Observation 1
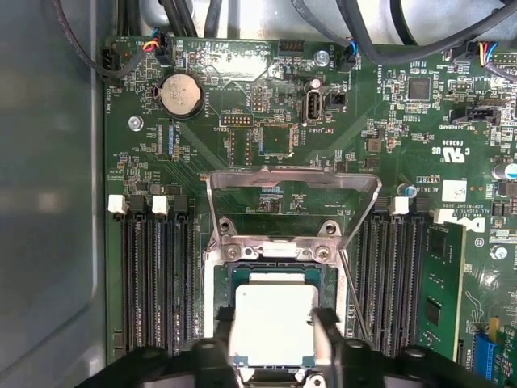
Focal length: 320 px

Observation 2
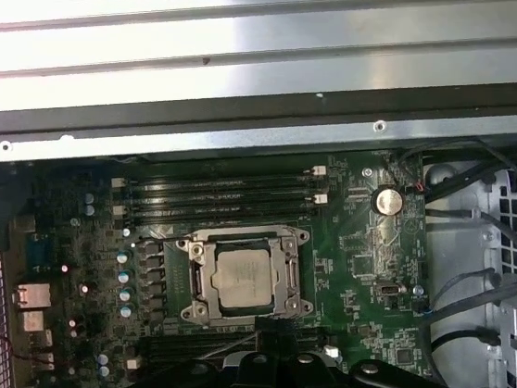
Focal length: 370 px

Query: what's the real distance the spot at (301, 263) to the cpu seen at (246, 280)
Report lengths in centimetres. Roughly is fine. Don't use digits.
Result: five centimetres
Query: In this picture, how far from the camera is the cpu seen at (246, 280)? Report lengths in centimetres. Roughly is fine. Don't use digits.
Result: twenty-eight centimetres
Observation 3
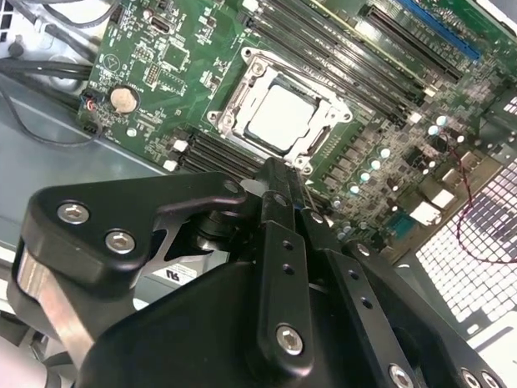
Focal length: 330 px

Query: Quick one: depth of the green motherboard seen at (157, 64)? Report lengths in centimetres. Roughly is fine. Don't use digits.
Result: twenty-five centimetres
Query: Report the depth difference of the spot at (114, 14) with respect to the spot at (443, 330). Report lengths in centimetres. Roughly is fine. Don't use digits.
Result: fourteen centimetres
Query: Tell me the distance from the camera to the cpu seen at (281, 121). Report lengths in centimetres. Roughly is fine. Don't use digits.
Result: twenty-seven centimetres
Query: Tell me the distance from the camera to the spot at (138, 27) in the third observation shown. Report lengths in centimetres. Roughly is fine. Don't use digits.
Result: twenty-four centimetres
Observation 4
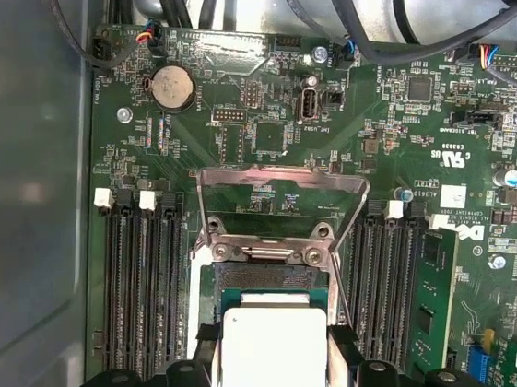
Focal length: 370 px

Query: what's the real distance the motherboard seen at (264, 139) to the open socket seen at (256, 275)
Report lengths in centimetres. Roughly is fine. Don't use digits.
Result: seven centimetres
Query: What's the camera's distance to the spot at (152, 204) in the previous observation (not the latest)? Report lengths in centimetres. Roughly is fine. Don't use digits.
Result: nine centimetres
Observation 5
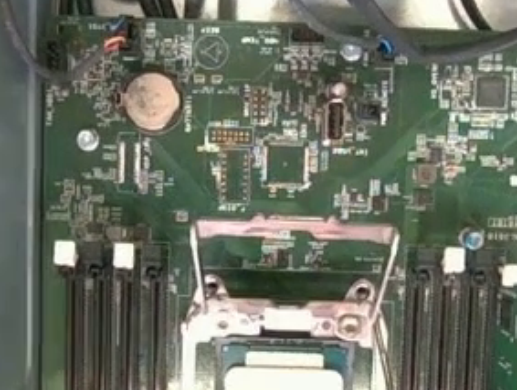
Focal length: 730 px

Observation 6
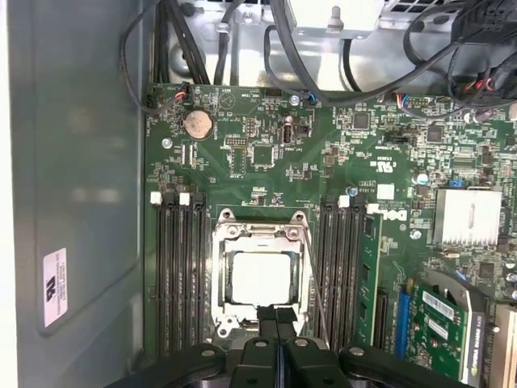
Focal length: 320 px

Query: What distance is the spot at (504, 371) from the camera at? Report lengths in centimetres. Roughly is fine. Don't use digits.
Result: twenty-five centimetres
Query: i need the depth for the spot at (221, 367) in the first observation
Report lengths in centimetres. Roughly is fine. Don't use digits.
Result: ten centimetres
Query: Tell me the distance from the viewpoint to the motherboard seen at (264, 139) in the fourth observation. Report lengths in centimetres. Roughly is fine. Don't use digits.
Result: eighteen centimetres
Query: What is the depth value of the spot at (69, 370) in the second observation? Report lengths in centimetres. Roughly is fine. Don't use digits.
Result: twenty-eight centimetres
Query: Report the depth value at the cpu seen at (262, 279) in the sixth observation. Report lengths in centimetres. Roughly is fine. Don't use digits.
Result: twenty-four centimetres
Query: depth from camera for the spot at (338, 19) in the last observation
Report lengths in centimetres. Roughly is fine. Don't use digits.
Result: sixteen centimetres
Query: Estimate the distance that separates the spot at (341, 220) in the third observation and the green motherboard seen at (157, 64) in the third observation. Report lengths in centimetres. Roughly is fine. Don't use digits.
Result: twenty-two centimetres
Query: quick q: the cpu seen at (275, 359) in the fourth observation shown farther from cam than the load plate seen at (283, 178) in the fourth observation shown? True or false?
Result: false
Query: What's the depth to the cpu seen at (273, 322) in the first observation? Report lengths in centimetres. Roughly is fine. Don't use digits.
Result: seventeen centimetres
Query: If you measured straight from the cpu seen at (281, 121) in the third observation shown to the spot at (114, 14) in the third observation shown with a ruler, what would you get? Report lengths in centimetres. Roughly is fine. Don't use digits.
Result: fourteen centimetres
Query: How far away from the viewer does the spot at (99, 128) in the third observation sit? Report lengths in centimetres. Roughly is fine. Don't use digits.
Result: twenty-seven centimetres
